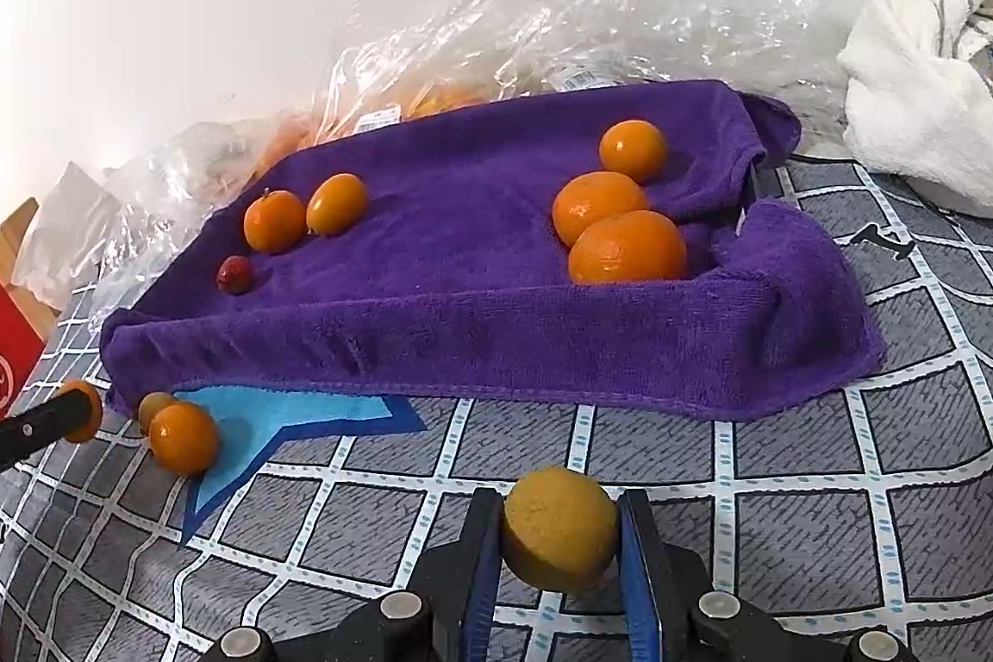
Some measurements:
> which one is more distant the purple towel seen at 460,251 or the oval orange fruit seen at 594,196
From the camera's viewpoint, the farther of the purple towel seen at 460,251 and the oval orange fruit seen at 594,196 is the purple towel.
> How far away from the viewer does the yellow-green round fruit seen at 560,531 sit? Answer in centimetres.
The camera sees the yellow-green round fruit seen at 560,531 at a depth of 10.5 centimetres.
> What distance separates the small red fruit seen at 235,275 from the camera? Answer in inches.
The small red fruit seen at 235,275 appears at a camera distance of 10.5 inches.
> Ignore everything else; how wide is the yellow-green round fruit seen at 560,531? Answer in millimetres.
The real-world width of the yellow-green round fruit seen at 560,531 is close to 24 millimetres.
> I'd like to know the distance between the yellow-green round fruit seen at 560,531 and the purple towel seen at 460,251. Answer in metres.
In the real scene, the yellow-green round fruit seen at 560,531 and the purple towel seen at 460,251 are separated by 0.172 metres, point to point.
